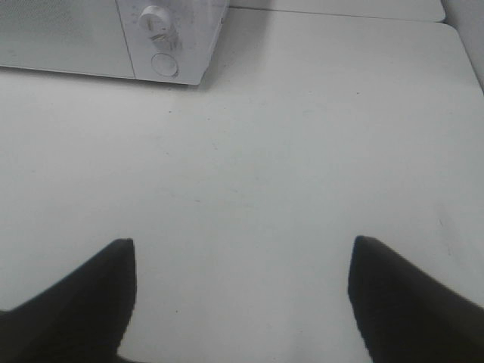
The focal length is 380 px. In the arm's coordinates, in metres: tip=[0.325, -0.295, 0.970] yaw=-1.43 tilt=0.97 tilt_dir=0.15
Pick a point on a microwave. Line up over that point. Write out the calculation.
Microwave: pixel (160, 41)
Where the gripper would land: below the picture
Error right in the picture ≈ -0.096 m
Error up in the picture ≈ 0.360 m
Picture right, in the arm's axes = (cos(yaw), sin(yaw)) = (cos(-1.43), sin(-1.43)) = (0.140, -0.990)
Picture up, in the arm's axes = (-sin(yaw), cos(yaw)) = (0.990, 0.140)
Move = error right · picture right + error up · picture up = -0.096 · (0.140, -0.990) + 0.360 · (0.990, 0.140) = (0.343, 0.145) m
Goal = tip + move = (0.325, -0.295) + (0.343, 0.145) = (0.668, -0.150) m
Distance to move = √(0.343² + 0.145²) = 0.372 m
Lined up before moving (within 0.02 m)? 0.372 ≥ 0.02, so no
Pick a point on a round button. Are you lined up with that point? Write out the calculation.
Round button: pixel (165, 66)
Where the gripper would land: below the picture
Error right in the picture ≈ -0.096 m
Error up in the picture ≈ 0.357 m
Picture right, in the arm's axes = (cos(yaw), sin(yaw)) = (cos(-1.43), sin(-1.43)) = (0.140, -0.990)
Picture up, in the arm's axes = (-sin(yaw), cos(yaw)) = (0.990, 0.140)
Move = error right · picture right + error up · picture up = -0.096 · (0.140, -0.990) + 0.357 · (0.990, 0.140) = (0.340, 0.145) m
Goal = tip + move = (0.325, -0.295) + (0.340, 0.145) = (0.665, -0.150) m
Distance to move = √(0.340² + 0.145²) = 0.370 m
Lined up (within 0.02 m)? 0.370 ≥ 0.02, so no
